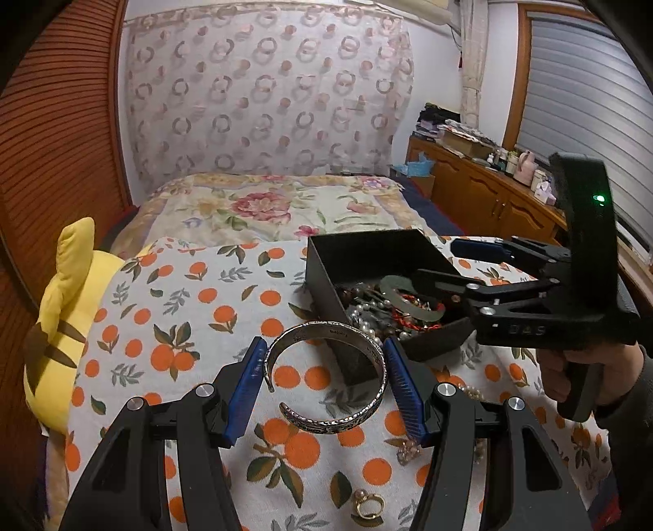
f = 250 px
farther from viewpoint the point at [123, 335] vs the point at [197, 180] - the point at [197, 180]
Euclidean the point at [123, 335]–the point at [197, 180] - 117.5 cm
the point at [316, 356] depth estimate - 20.4 cm
